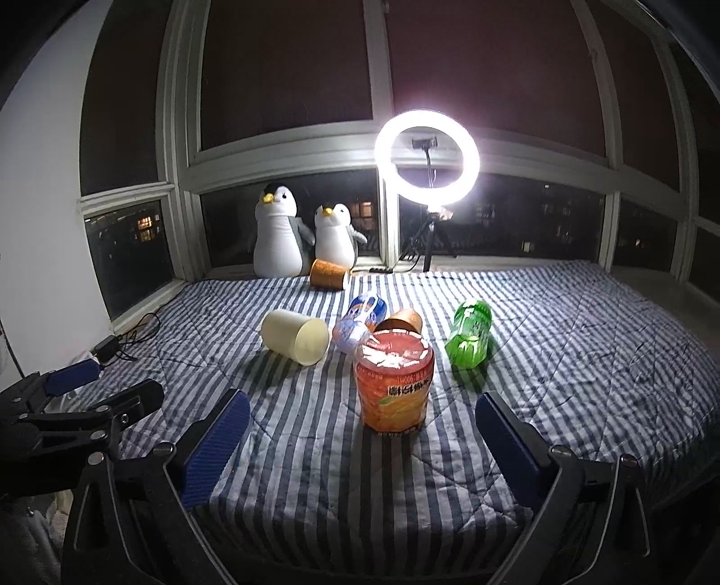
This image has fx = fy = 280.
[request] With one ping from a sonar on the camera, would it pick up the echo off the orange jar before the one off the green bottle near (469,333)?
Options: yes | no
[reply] yes
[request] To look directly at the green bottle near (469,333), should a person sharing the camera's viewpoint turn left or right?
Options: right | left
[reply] right
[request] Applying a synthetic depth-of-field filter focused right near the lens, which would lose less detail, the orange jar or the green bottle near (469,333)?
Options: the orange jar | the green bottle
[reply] the orange jar
